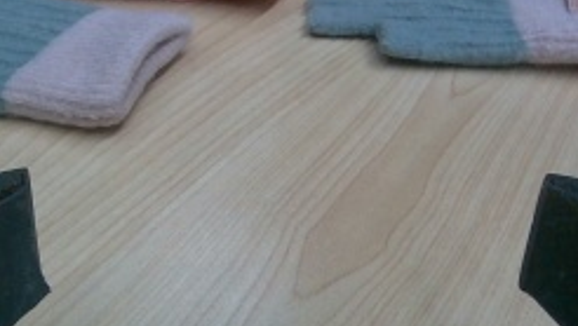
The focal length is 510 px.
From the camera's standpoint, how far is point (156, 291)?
0.475ft

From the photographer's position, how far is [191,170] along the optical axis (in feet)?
0.607

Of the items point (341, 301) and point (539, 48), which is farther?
point (539, 48)

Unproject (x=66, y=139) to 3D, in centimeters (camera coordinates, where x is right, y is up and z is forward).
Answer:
(-8.8, 0.9, 19.3)

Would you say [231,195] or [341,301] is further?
[231,195]

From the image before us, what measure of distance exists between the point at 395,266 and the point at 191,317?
0.064 meters

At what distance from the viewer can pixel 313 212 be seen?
17.3 cm

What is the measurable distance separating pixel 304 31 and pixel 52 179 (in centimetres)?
15.2

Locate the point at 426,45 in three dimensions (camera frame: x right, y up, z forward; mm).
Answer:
(63, 55, 247)

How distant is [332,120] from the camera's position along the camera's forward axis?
0.699ft

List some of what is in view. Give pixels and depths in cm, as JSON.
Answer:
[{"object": "knit gloves", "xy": [3, 57], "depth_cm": 21.3}]

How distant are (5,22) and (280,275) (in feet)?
0.629

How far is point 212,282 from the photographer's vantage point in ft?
0.488

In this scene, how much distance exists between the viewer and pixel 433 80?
0.242 meters

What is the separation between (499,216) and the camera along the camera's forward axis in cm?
17.8

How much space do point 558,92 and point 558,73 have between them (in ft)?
0.056

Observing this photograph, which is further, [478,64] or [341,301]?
[478,64]

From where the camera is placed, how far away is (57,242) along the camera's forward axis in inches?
6.09
